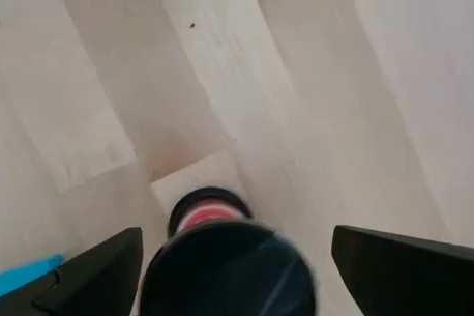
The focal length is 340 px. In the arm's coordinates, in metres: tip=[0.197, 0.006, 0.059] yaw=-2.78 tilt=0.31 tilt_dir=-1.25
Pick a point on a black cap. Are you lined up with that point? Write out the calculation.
Black cap: at (228, 295)
Spot straight below the gripper: (243, 242)
Offset right in the image ≈ -0.007 m
Offset up in the image ≈ -0.006 m
Image right, in the arm's axes = (cos(yaw), sin(yaw)) = (cos(-2.78), sin(-2.78)) = (-0.935, -0.354)
Image up, in the arm's axes = (-sin(yaw), cos(yaw)) = (0.354, -0.935)
Move = offset right * image right + offset up * image up = -0.007 * (-0.935, -0.354) + (-0.006) * (0.354, -0.935) = (0.004, 0.008) m
Target = tip + move = (0.197, 0.006) + (0.004, 0.008) = (0.201, 0.014) m
Length of the move = sqrt(0.004^2 + 0.008^2) = 0.009 m
Lined up (within 0.02 m)? 0.009 < 0.02, so yes
